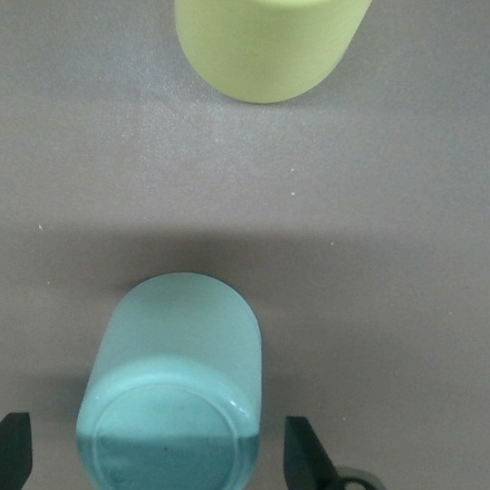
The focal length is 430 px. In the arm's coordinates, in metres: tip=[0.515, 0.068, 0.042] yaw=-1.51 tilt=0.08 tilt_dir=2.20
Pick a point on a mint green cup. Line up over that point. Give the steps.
Mint green cup: pixel (176, 380)
Going straight down, the gripper lands at: (161, 426)
Offset right in the image ≈ 0.010 m
Offset up in the image ≈ 0.035 m
Image right, in the arm's axes = (cos(yaw), sin(yaw)) = (cos(-1.51), sin(-1.51)) = (0.061, -0.998)
Image up, in the arm's axes = (-sin(yaw), cos(yaw)) = (0.998, 0.061)
Move = offset right · image right + offset up · image up = 0.010 · (0.061, -0.998) + 0.035 · (0.998, 0.061) = (0.036, -0.008) m
Target = tip + move = (0.515, 0.068) + (0.036, -0.008) = (0.551, 0.060) m
Distance to move = √(0.036² + (-0.008)²) = 0.037 m
Lined up to begin with (within 0.02 m)? 0.037 ≥ 0.02, so no
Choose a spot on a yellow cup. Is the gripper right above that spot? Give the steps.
Yellow cup: pixel (270, 45)
Going straight down, the gripper lands at: (161, 426)
Offset right in the image ≈ 0.038 m
Offset up in the image ≈ 0.132 m
Image right, in the arm's axes = (cos(yaw), sin(yaw)) = (cos(-1.51), sin(-1.51)) = (0.061, -0.998)
Image up, in the arm's axes = (-sin(yaw), cos(yaw)) = (0.998, 0.061)
Move = offset right · image right + offset up · image up = 0.038 · (0.061, -0.998) + 0.132 · (0.998, 0.061) = (0.134, -0.030) m
Target = tip + move = (0.515, 0.068) + (0.134, -0.030) = (0.649, 0.038) m
Distance to move = √(0.134² + (-0.030)²) = 0.137 m
Lined up (within 0.02 m)? 0.137 ≥ 0.02, so no
